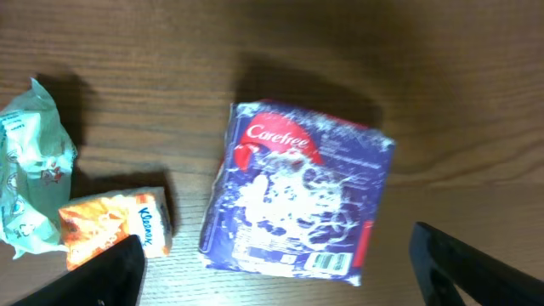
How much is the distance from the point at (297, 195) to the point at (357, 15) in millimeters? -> 171mm
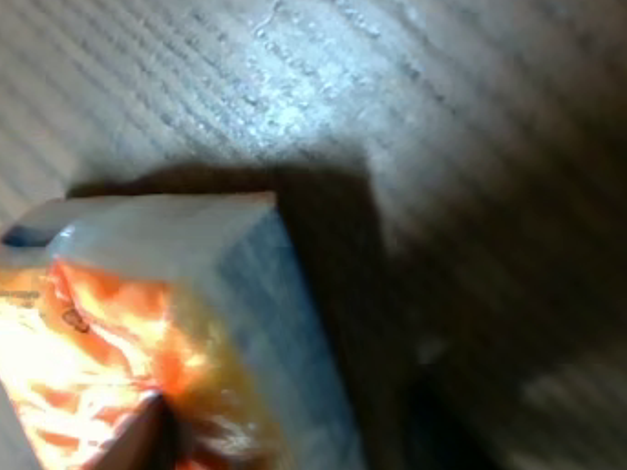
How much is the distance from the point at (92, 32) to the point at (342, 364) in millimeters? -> 66mm
